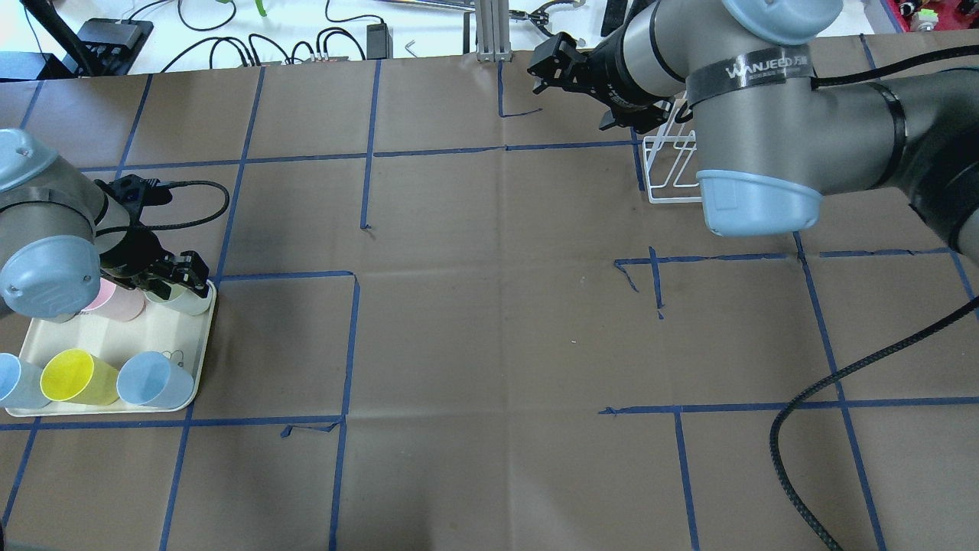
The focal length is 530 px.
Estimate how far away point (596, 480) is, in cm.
74.3
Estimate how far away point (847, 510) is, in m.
0.715
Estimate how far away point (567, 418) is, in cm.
77.7
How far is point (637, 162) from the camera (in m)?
0.952
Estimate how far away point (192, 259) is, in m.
0.729
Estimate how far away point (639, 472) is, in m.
0.744
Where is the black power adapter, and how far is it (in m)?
(379, 41), 1.197 m
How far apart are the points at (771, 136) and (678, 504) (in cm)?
55.6
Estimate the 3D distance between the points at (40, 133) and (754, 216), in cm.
130.5
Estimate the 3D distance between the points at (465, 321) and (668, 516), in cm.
39.8
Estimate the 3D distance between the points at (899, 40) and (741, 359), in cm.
75.5
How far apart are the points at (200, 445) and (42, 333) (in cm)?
35.1
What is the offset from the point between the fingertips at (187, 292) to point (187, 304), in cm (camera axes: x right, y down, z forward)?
-1.2, 2.0, 1.8
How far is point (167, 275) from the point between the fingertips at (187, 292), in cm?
8.8
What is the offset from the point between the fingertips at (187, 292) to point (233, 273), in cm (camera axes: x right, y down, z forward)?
2.9, -3.0, 8.6
